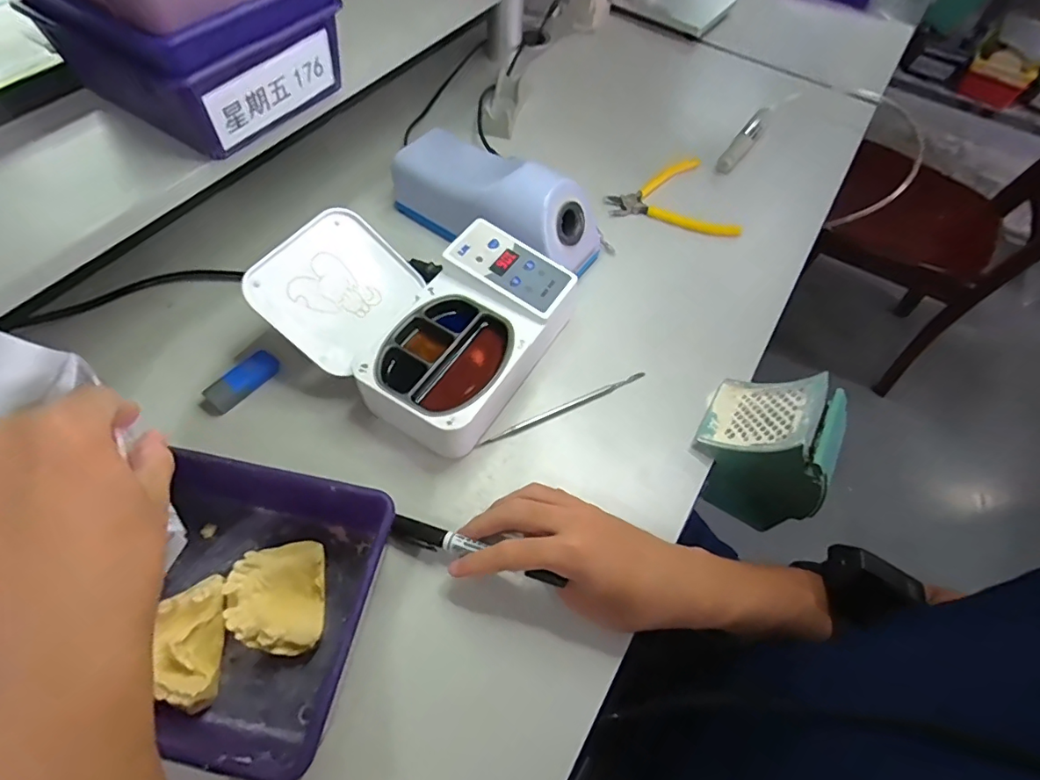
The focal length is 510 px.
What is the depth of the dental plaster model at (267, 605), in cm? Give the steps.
Opposite edges: (290, 542), (290, 656)
True size parallel to the image plane: about 7.5 cm
Size in the image = 656 - 542 = 114 px
Distance = focal length * true size / size in the image = 510 * 7.5 / 114 = 33.6 cm
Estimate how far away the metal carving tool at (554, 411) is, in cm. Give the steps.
Opposite edges: (476, 447), (645, 374)
True size parallel to the image plane: about 15.9 cm
Size in the image = sqrt((645 - 476)^2 + (447 - 374)^2) = 184 px
Distance = focal length * true size / size in the image = 510 * 15.9 / 184 = 44.1 cm
